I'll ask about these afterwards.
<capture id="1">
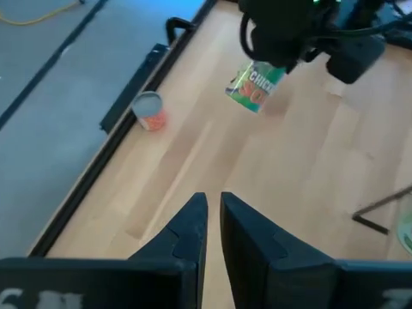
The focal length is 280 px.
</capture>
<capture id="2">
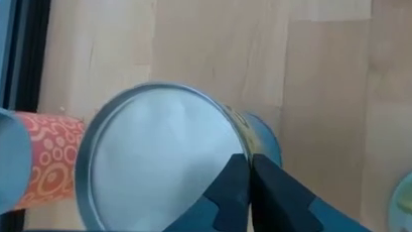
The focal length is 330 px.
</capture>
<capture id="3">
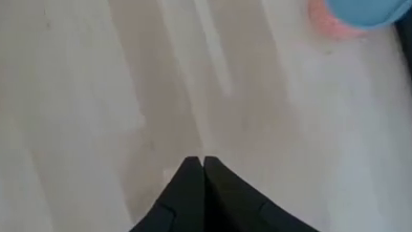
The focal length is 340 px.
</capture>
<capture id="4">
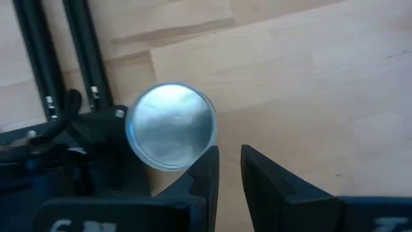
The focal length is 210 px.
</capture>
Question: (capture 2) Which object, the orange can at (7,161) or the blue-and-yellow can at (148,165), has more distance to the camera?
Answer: Of the orange can at (7,161) and the blue-and-yellow can at (148,165), the camera is farther from the orange can.

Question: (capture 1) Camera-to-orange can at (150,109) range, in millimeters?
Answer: The orange can at (150,109) appears at a camera distance of 568 mm.

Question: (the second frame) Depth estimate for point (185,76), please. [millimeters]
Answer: The distance from the camera to point (185,76) is 222 mm.

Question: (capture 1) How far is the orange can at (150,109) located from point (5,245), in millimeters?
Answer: The direct distance between the orange can at (150,109) and point (5,245) works out to 1262 mm.

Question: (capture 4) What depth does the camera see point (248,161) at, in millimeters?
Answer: Point (248,161) is at a depth of 87 mm.

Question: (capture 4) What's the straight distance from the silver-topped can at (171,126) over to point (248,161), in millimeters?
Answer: As the crow flies, the silver-topped can at (171,126) to point (248,161) is 61 mm.

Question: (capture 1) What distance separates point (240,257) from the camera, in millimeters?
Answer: Point (240,257) sits 77 mm from the camera.

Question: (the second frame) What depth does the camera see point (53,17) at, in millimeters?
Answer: Point (53,17) lies at roughly 266 mm from the camera.

